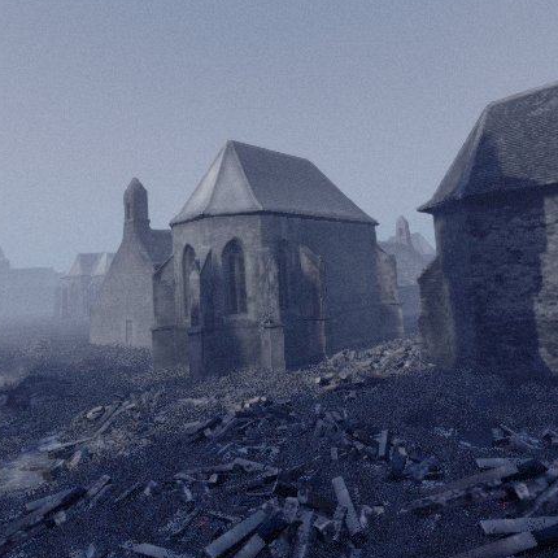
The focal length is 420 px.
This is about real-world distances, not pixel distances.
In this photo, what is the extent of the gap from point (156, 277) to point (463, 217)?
48.0 ft

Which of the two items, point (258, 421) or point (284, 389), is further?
point (284, 389)

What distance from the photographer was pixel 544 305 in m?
14.1

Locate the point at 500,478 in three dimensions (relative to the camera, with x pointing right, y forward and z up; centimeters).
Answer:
(398, 771, -353)

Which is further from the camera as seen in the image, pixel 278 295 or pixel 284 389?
pixel 278 295

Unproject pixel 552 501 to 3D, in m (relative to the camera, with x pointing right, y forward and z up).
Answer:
(4.57, 7.18, -3.67)

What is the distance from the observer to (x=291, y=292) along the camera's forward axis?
21.4 metres

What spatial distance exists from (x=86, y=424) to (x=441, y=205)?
1581 centimetres

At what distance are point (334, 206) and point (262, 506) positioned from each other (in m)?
19.1

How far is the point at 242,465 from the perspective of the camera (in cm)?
960

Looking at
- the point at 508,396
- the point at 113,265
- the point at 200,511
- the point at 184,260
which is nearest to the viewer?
the point at 200,511

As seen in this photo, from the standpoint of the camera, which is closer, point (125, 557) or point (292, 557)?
point (292, 557)

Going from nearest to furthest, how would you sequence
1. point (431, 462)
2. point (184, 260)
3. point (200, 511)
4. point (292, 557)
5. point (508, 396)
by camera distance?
point (292, 557), point (200, 511), point (431, 462), point (508, 396), point (184, 260)

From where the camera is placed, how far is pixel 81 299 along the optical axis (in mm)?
79506

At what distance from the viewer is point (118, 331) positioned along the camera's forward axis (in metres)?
34.0

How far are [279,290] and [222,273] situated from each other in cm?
307

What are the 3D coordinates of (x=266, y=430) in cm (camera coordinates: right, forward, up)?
(-31, 1196, -407)

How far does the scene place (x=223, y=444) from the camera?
11467 mm

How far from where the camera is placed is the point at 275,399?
48.3ft

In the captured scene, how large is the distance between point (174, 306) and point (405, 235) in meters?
47.4

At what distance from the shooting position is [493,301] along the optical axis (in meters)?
15.3

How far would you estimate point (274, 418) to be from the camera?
12.4m

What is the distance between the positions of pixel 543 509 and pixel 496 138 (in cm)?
1398
